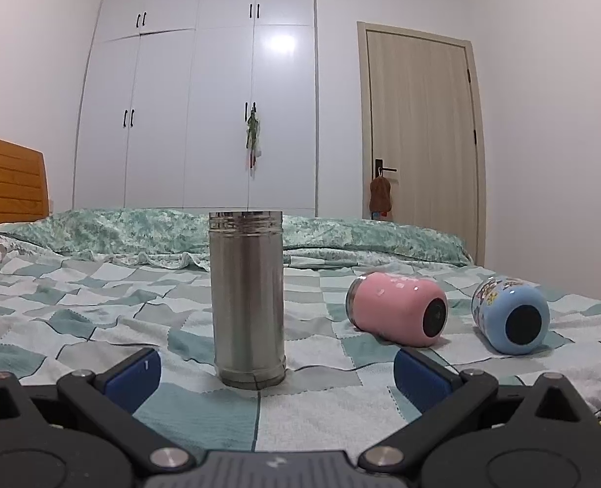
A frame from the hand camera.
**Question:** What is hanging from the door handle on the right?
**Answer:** A brown item

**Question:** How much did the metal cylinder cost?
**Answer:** Can't tell from the photo

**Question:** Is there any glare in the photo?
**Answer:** Yes, a bright light reflects off the upper part of the white wardrobe.

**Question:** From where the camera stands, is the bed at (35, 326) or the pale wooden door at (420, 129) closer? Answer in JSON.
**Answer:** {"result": "bed"}

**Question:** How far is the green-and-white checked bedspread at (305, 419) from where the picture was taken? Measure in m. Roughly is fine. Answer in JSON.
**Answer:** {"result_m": 0.2}

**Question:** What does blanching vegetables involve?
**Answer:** Brief boiling, then ice water

